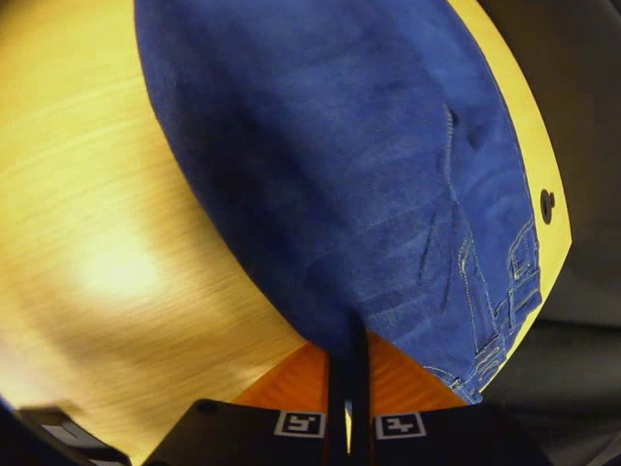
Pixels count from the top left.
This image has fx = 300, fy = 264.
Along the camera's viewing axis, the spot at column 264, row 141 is 0.114 m out.
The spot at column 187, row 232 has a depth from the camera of 0.107 m.
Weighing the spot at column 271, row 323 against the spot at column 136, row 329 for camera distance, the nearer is the spot at column 136, row 329.
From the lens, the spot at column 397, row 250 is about 0.133 m away.
